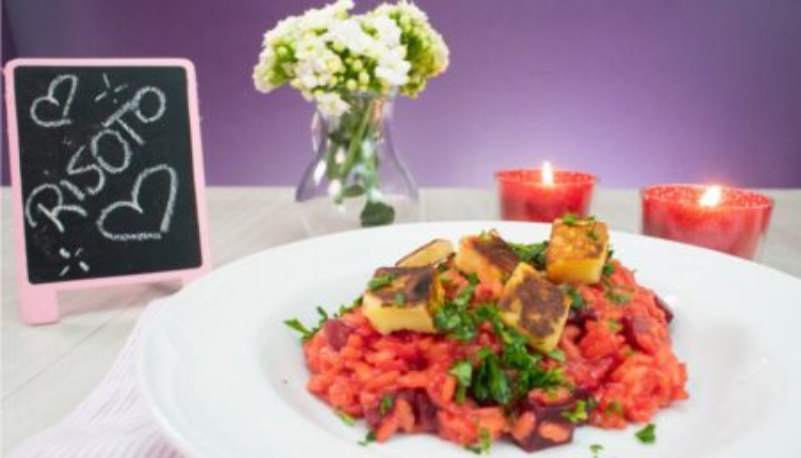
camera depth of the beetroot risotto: 38.6 centimetres
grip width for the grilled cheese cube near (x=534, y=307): 2.3 centimetres
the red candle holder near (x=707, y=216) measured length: 6.1 centimetres
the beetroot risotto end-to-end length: 13.1 centimetres
